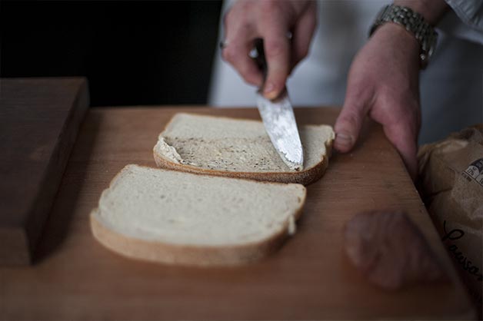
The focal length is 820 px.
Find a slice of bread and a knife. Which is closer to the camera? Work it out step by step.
Slice of bread: pixel (194, 217), depth ≈ 56.6 cm
Knife: pixel (279, 118), depth ≈ 68.4 cm
Depths: 56.6 < 68.4
Closer to the camera: slice of bread
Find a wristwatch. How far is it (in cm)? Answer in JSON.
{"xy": [410, 26], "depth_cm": 71.2}
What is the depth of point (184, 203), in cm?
58.0
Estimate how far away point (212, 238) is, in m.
0.544
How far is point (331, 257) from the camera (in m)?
0.547
